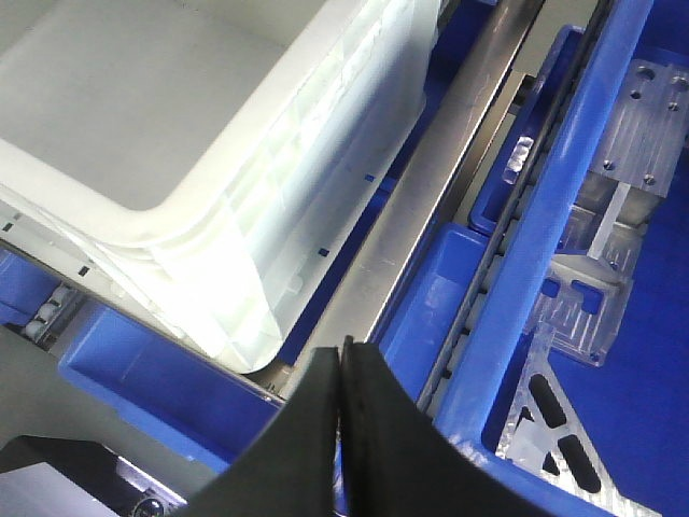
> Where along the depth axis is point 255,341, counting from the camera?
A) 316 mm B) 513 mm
A
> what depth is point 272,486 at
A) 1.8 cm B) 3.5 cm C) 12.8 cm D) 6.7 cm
D
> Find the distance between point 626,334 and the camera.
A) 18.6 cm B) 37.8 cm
B
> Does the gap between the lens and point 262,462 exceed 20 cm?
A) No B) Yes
A
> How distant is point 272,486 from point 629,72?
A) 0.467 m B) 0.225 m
A
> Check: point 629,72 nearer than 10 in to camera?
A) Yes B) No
B
